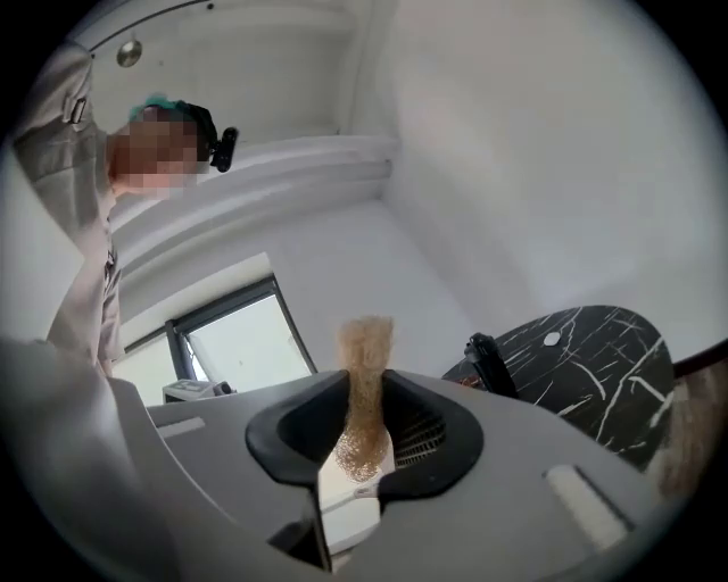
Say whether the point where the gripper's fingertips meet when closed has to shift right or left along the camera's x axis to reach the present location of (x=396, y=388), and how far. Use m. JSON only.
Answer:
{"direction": "right", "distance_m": 0.024}

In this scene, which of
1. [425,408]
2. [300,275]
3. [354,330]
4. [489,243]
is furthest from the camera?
[300,275]

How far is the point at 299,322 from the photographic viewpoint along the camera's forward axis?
874 mm

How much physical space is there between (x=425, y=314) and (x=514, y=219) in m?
0.71

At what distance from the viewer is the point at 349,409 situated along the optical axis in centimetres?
9.6

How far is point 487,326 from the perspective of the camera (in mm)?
944

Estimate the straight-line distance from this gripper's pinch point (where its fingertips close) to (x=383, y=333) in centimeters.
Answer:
3.0

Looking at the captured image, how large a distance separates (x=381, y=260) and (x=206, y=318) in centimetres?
138.5

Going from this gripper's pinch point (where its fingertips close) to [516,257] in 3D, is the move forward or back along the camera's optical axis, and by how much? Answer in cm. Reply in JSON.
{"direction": "forward", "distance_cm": 55.5}

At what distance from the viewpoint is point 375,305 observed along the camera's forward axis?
39.26 inches

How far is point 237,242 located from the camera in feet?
3.02

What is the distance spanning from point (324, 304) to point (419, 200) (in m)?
0.88

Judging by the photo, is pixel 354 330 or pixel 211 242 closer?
pixel 354 330

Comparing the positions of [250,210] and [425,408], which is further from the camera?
[250,210]

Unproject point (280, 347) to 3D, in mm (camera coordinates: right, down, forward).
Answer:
(-647, 459, 1203)

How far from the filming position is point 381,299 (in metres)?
1.02

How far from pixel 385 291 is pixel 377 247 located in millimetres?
311

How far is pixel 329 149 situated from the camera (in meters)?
0.82

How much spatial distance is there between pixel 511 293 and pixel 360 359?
100.6cm

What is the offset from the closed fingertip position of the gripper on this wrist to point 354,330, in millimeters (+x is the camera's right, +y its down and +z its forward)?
(0, -25, 4)

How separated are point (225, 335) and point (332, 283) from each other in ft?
3.28

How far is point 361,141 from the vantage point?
856 mm

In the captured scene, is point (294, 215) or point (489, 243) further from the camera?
point (294, 215)

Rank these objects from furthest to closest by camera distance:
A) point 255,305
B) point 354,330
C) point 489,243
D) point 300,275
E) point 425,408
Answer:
point 255,305, point 300,275, point 489,243, point 354,330, point 425,408

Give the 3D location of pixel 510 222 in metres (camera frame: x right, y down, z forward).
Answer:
(0.672, -0.302, 0.629)

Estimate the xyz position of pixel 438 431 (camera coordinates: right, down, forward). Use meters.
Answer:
(0.028, 0.055, 0.051)

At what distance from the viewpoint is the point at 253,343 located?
3.799 ft
